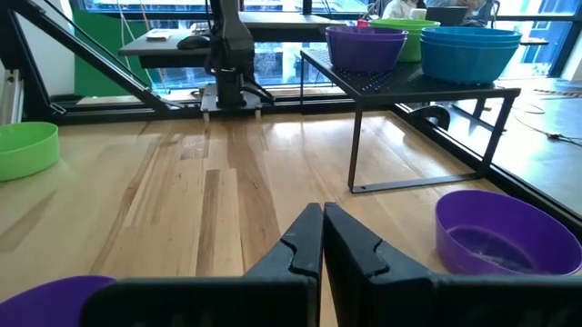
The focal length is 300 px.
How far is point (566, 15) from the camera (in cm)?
364.2
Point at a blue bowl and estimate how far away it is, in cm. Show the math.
Pixel: (464, 64)
Endpoints: (467, 84), (469, 47)
Apparent size = √((469 - 467)² + (84 - 47)²) = 37 px
Actual size ≈ 4.5 cm
Depth = focal length × actual size / apparent size = 300 × 4.5 / 37 = 36.5 cm
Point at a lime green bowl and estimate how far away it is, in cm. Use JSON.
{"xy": [37, 159], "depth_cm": 41.9}
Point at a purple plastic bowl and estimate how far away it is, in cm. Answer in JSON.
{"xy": [500, 237], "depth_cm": 32.1}
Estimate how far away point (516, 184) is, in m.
0.394
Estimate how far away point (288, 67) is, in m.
3.062
